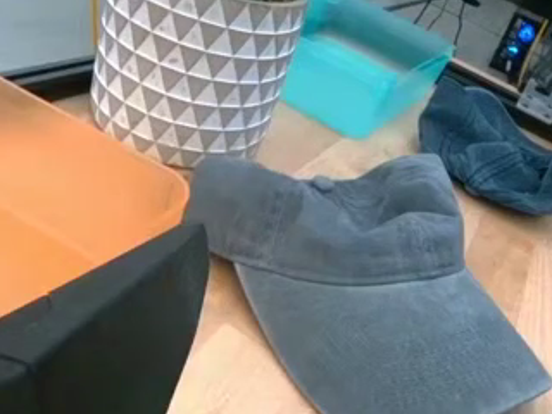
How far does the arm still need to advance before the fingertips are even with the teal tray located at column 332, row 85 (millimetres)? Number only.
396

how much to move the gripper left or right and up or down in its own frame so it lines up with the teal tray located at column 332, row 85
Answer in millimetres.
left 24 / down 71

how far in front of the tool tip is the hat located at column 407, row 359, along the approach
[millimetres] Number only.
113

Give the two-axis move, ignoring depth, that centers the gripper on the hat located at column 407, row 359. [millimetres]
right 18 / down 129

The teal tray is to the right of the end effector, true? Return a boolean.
false

